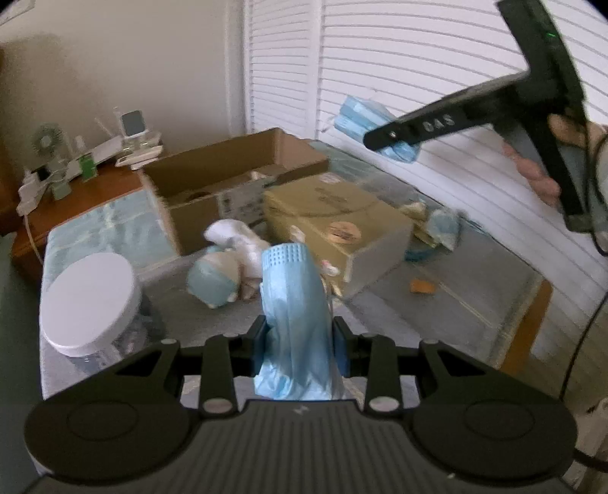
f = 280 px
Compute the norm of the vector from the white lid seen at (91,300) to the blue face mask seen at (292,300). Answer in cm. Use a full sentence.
The distance of the white lid seen at (91,300) from the blue face mask seen at (292,300) is about 15.8 centimeters.

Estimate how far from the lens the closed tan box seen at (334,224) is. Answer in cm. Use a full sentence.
The z-distance from the camera to the closed tan box seen at (334,224) is 25.3 centimeters.

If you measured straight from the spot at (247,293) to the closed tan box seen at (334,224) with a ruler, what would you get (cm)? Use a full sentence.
In the real scene, the spot at (247,293) and the closed tan box seen at (334,224) are separated by 10.5 centimeters, point to point.

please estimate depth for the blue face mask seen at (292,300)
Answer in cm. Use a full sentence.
By my estimate, the blue face mask seen at (292,300) is 13.6 centimeters from the camera.

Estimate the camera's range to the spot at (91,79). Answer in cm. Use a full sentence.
Measured from the camera, the spot at (91,79) is 56.9 centimeters away.

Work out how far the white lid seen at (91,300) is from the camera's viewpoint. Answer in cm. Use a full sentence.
The white lid seen at (91,300) is at a depth of 16.9 centimeters.

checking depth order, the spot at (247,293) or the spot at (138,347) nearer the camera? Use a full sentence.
Of the spot at (247,293) and the spot at (138,347), nearest the camera position is the spot at (138,347).

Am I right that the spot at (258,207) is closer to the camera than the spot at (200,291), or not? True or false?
false

